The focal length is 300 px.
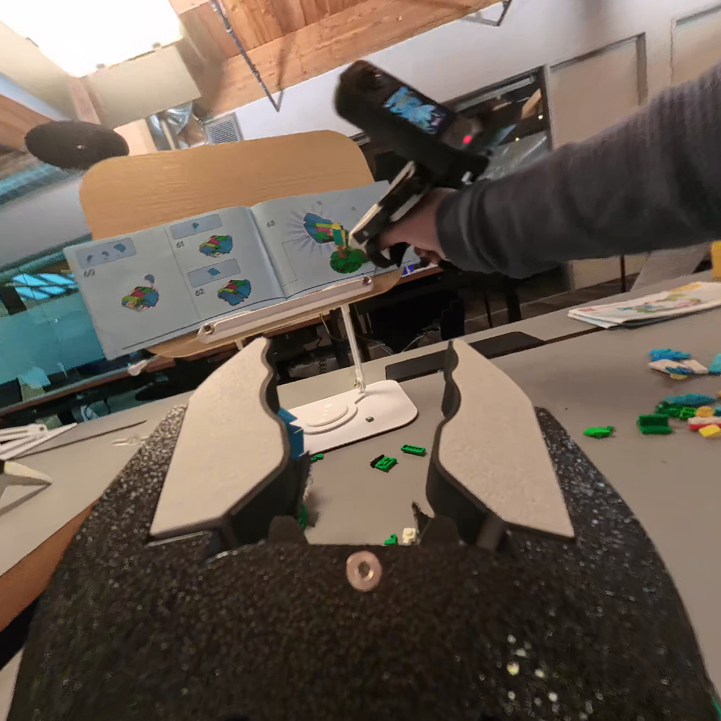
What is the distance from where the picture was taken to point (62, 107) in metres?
0.477

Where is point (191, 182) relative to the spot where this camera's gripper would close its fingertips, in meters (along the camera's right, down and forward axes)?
(-0.199, -0.200, 0.212)

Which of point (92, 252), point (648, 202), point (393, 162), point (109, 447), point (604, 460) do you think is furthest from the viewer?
point (393, 162)

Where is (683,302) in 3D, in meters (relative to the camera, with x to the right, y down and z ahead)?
(0.469, -0.084, 0.439)

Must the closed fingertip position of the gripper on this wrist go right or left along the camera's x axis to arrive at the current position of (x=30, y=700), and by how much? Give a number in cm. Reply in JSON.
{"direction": "left", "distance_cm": 4.4}

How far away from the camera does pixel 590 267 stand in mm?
3606

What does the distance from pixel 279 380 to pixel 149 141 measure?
86.38 inches

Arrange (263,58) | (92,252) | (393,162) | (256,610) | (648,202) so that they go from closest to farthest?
(256,610), (648,202), (92,252), (393,162), (263,58)

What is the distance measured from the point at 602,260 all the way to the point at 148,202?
15.054 ft

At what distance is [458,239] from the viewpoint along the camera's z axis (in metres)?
0.253

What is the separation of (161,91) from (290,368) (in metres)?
2.583

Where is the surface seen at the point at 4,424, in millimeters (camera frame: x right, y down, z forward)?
(-2553, 462, 2171)

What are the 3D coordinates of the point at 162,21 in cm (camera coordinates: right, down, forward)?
(-30.4, -52.1, 46.6)

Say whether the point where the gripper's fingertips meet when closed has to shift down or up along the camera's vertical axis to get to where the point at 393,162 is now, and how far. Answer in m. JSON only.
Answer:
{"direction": "up", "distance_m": 0.916}

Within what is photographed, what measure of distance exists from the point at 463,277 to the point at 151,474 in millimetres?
1747

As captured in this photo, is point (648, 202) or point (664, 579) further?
point (648, 202)

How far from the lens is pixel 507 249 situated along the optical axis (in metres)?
0.232

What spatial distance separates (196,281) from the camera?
0.334 m

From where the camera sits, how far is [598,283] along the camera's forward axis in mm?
3678

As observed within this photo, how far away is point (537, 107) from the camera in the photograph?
10.865ft

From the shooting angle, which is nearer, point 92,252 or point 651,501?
point 651,501

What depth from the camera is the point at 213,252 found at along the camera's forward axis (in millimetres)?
342

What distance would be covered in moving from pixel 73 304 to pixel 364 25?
4676 millimetres

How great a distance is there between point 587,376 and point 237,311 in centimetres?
39.4

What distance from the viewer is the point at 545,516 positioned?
0.062 m

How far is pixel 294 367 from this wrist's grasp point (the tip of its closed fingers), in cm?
311.1

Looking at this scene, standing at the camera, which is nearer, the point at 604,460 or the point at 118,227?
the point at 604,460
